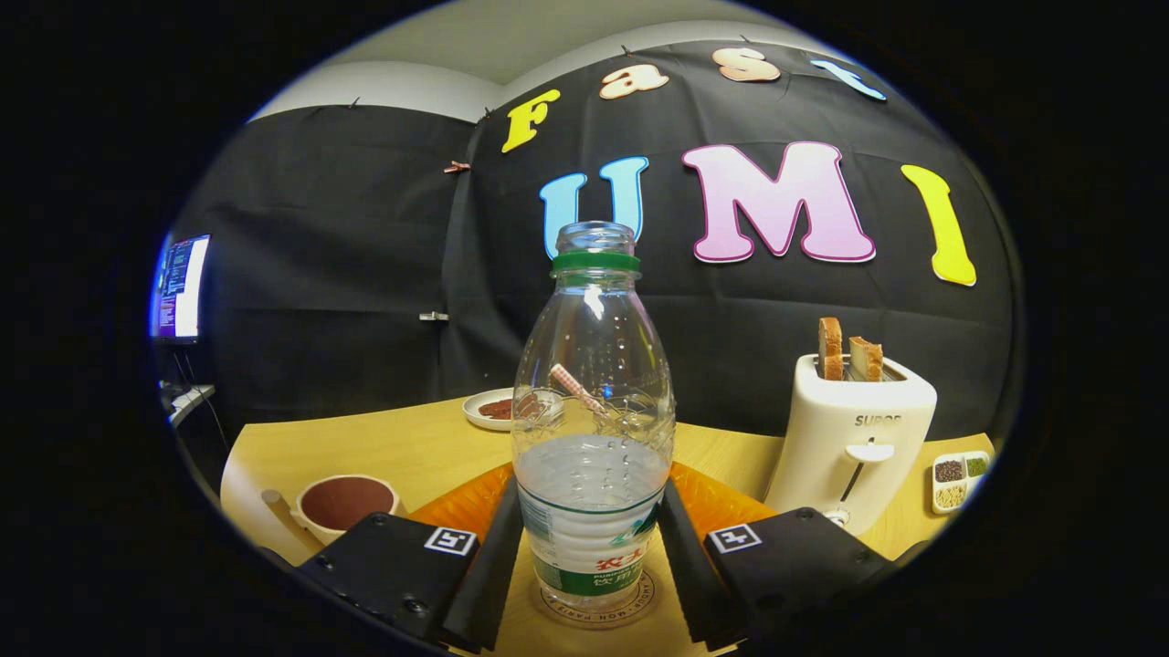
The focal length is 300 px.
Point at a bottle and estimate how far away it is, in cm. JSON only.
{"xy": [595, 391], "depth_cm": 9.3}
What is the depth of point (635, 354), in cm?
9.8
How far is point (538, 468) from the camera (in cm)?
9.5
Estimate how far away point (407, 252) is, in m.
0.929
